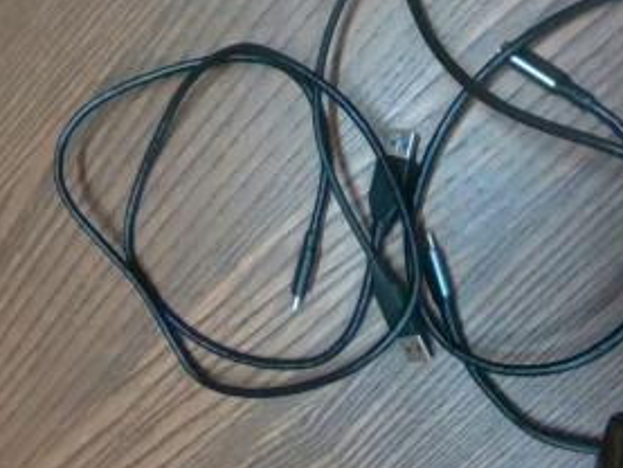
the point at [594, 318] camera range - 0.313 metres
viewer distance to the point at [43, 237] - 0.381 metres
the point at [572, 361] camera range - 0.313 metres
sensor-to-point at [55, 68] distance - 0.373 metres
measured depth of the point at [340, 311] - 0.341 metres
